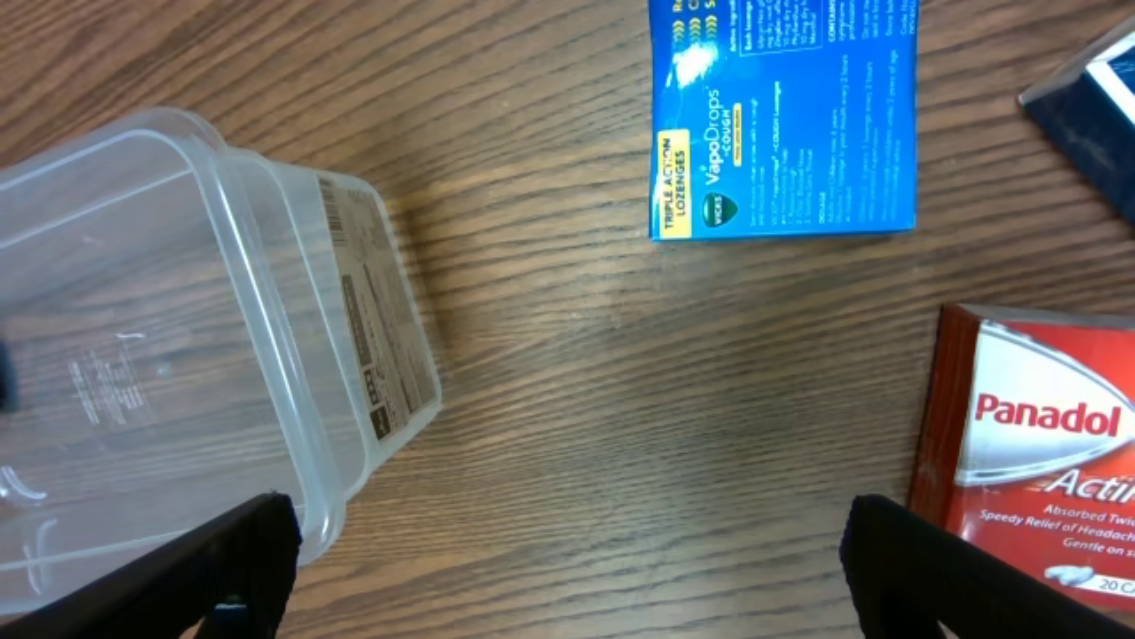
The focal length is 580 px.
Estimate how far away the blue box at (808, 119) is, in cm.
17.0
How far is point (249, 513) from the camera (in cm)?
8.3
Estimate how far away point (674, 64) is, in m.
0.180
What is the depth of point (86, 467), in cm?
31.7
